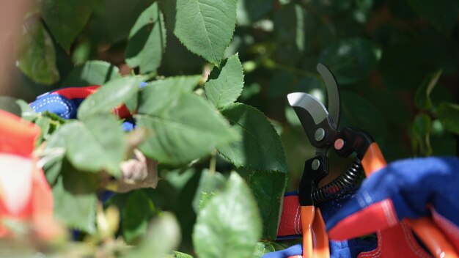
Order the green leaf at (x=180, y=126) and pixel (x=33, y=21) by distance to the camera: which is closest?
the green leaf at (x=180, y=126)
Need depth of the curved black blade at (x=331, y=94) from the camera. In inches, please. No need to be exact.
around 25 in
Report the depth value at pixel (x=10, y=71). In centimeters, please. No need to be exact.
around 77 cm
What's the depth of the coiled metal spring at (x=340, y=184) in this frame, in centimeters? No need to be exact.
around 59 cm
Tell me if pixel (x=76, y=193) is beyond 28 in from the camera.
no
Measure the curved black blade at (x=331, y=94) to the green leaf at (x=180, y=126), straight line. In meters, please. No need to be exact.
around 0.15 m
